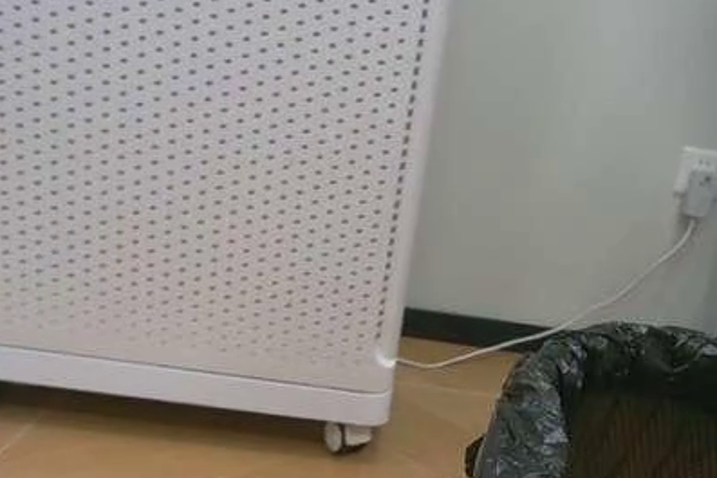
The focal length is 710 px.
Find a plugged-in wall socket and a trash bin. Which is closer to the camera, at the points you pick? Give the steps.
Plugged-in wall socket: at (701, 165), depth ~ 129.5 cm
Trash bin: at (665, 426), depth ~ 27.8 cm
Comparison: 27.8 < 129.5
Closer: trash bin
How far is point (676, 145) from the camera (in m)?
1.288
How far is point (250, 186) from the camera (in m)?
0.762
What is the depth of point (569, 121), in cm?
126.8
